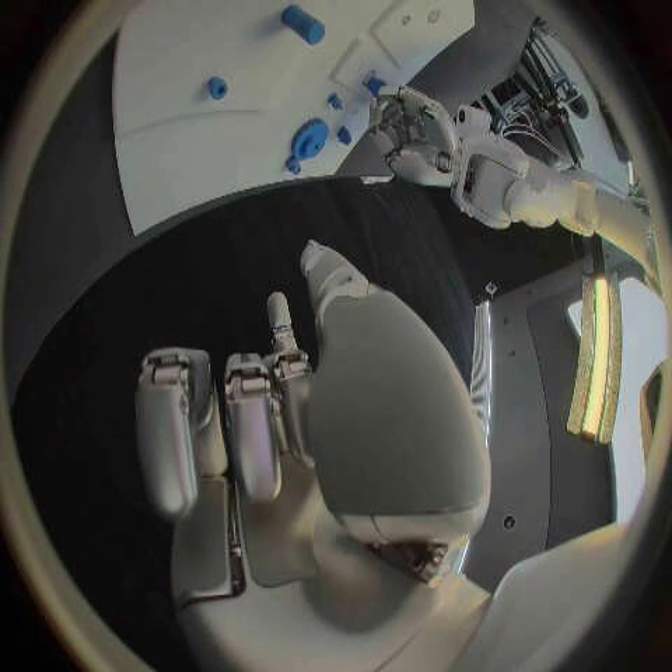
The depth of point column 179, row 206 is 16.1 centimeters.
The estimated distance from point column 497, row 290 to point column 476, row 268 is 40.2 centimeters.
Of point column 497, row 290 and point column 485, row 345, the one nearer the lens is point column 485, row 345.
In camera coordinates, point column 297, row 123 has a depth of 18.5 centimeters.
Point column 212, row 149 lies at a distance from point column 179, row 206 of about 6.9 centimeters.
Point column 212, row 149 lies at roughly 13.7 centimeters from the camera.
